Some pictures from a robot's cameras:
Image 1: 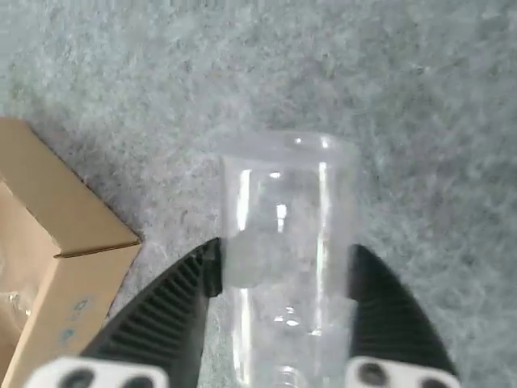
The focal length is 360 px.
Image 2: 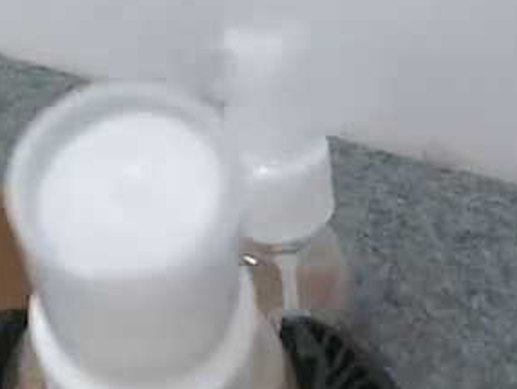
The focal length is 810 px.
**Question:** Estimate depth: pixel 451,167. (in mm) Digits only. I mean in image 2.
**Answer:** 352

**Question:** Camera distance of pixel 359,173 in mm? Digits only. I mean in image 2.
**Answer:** 343

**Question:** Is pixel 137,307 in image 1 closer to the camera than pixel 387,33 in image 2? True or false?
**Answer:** True

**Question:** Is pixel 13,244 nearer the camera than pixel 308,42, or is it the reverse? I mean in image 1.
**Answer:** pixel 308,42

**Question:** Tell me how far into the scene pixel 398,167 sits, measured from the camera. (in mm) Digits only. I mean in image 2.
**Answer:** 348

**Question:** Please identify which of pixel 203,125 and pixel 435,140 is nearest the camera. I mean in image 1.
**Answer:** pixel 435,140

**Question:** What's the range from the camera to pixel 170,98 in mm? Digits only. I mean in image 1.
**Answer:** 215

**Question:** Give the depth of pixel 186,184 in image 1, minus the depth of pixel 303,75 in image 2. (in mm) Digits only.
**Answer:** -132

